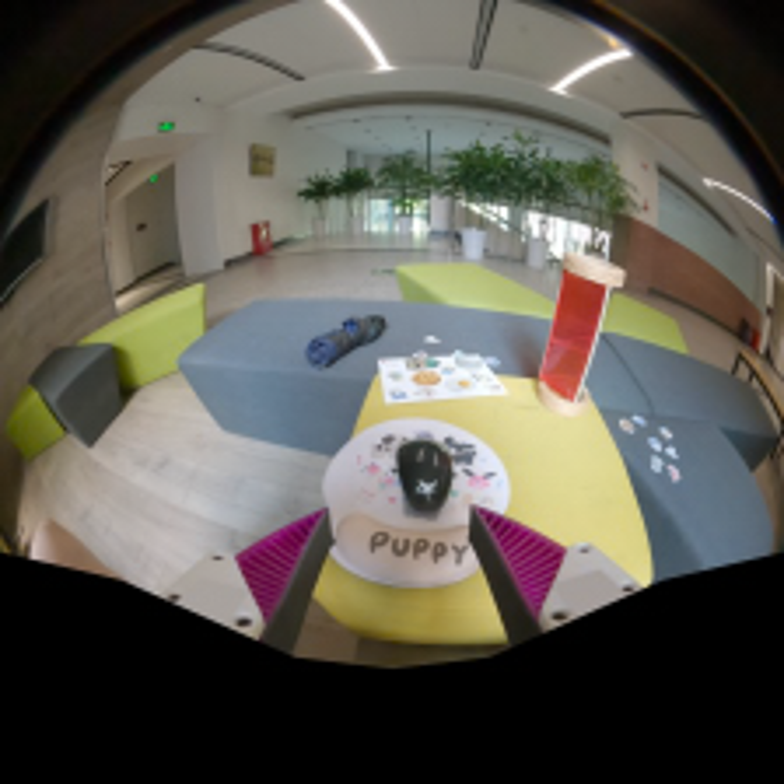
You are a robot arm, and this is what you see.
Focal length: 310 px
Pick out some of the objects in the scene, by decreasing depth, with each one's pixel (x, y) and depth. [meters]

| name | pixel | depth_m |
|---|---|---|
| green potted plant | [320, 187] | 5.201 |
| green potted plant | [351, 183] | 5.128 |
| green potted plant | [400, 176] | 4.985 |
| red fire extinguisher box | [260, 232] | 4.470 |
| green potted plant | [600, 194] | 2.688 |
| lime green bench | [467, 285] | 1.193 |
| blue folded umbrella | [327, 348] | 0.653 |
| red cylindrical lamp | [586, 281] | 0.353 |
| black computer mouse | [425, 470] | 0.318 |

